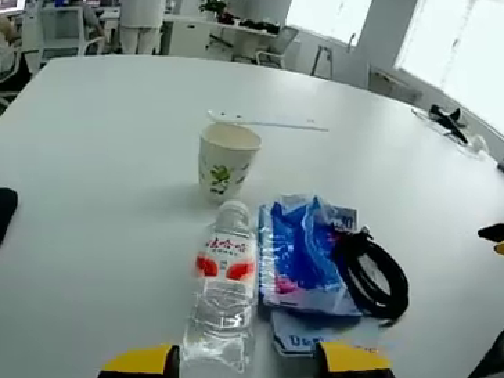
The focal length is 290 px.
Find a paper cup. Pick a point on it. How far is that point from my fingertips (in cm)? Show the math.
Where the fingertips would meet: at (241, 330), depth ≈ 12.4 cm
Paper cup: at (225, 164), depth ≈ 31.7 cm
Ahead = object depth − fingertip depth = 31.7 − 12.4 = 19.3 cm
Right of the fingertips ≈ -2.2 cm
Down from the fingertips ≈ -10.9 cm
Total distance = √(ahead² + right² + down²) = √(19.3² + (-2.2)² + (-10.9)²) = 22.3 cm
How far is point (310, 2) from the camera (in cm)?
345.7
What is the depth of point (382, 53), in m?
2.581
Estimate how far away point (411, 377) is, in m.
0.225
